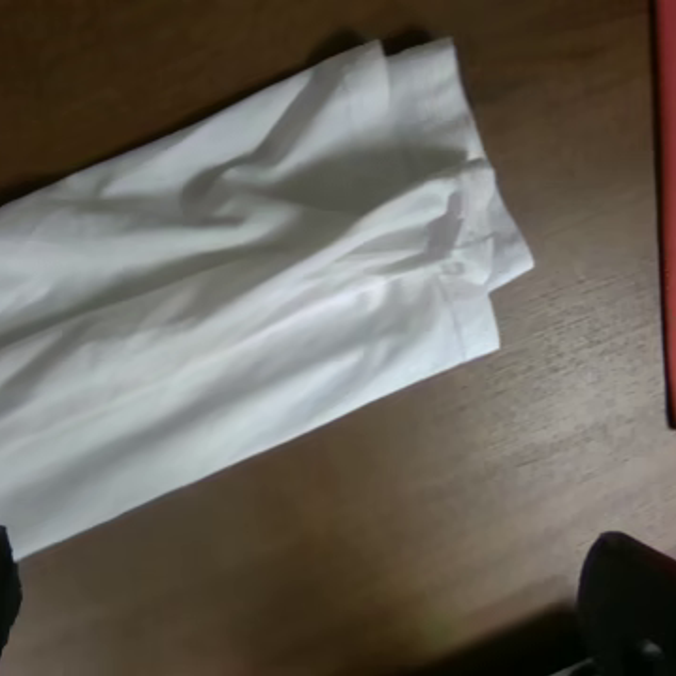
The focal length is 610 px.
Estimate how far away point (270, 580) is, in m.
0.349
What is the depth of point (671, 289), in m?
0.322
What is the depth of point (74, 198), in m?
0.278
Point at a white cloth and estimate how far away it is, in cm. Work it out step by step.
Location: (241, 279)
Endpoints: (11, 204), (142, 501)
Size in pixels = √((142 - 11)² + (501 - 204)²) = 325 px
True size ≈ 15.9 cm
Distance = focal length × true size / size in pixels = 610 × 15.9 / 325 = 29.8 cm
